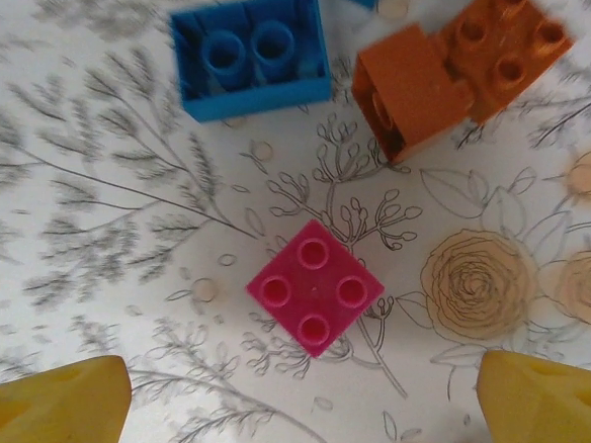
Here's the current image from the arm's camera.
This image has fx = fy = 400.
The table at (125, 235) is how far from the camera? 0.147 meters
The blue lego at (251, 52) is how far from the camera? 0.134 meters
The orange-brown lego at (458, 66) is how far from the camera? 0.117 meters
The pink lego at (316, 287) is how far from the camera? 0.121 meters
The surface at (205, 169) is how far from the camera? 0.146 meters
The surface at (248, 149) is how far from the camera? 0.145 meters
